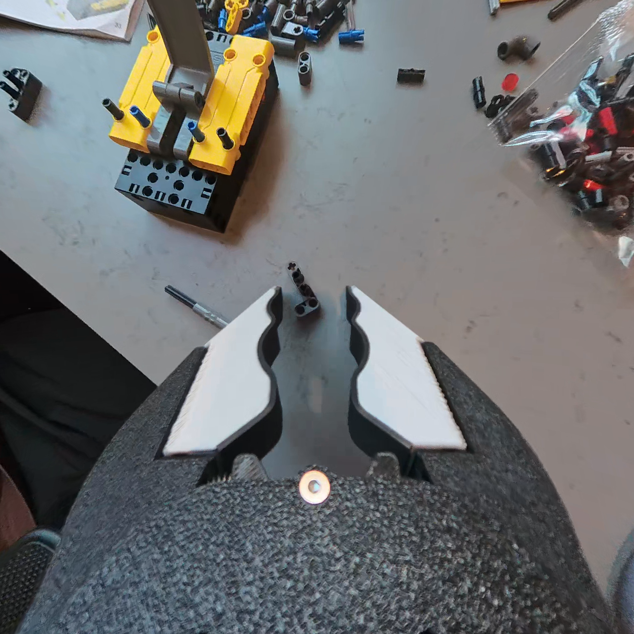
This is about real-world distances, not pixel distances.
From the point at (x=539, y=74), how far is the point at (x=605, y=52)? Answer in a sentence. Answer: The point at (x=539, y=74) and the point at (x=605, y=52) are 0.027 m apart.
How much distance separates the camera from the point at (x=533, y=296)? Tell me briefly. Answer: The scene depth at the point at (x=533, y=296) is 0.145 m.
How far back from the lens is the point at (x=16, y=551)? Answer in a sentence. Answer: Seen from the camera, the point at (x=16, y=551) lies at a depth of 0.161 m.
Determine whether the point at (x=27, y=314) is positioned farther from the camera than the point at (x=184, y=308). Yes or no? Answer: yes
Okay, the point at (x=142, y=547) versus the point at (x=539, y=74): which one's closer to the camera? Answer in a sentence. Answer: Out of the point at (x=142, y=547) and the point at (x=539, y=74), closest to the camera is the point at (x=142, y=547).
